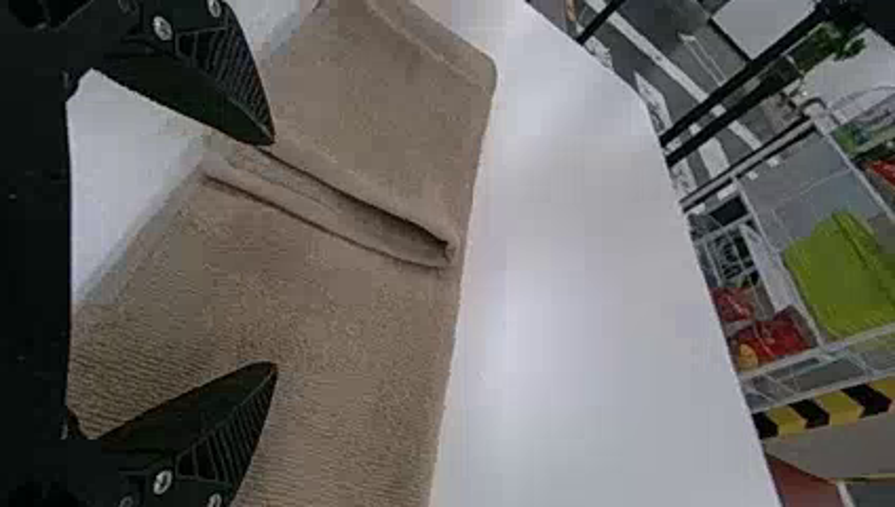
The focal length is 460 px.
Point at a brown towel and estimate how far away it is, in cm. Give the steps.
Position in the image: (290, 269)
Endpoints: (150, 226), (459, 274)
Apparent size = sqrt((459 - 150)^2 + (274 - 226)^2) = 313 px
True size ≈ 16.8 cm
Depth = focal length * true size / apparent size = 460 * 16.8 / 313 = 24.7 cm
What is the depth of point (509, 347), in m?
0.306
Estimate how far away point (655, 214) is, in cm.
57.0
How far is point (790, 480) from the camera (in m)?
2.071
